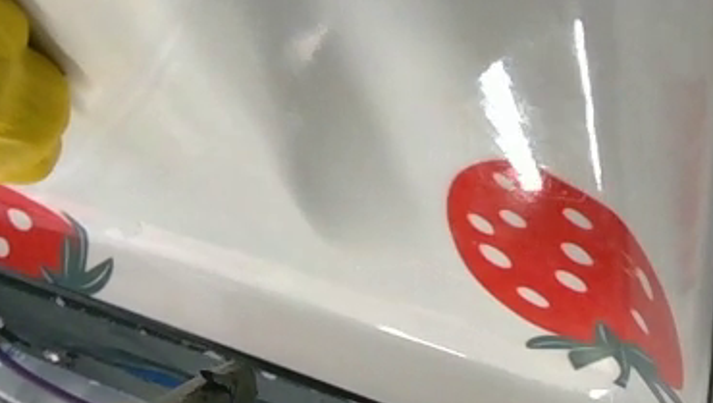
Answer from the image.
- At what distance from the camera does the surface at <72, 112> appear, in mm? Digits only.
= 177
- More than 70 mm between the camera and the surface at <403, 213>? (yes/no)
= yes
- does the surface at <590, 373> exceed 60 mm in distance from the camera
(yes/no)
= yes
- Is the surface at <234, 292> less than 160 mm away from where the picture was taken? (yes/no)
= no
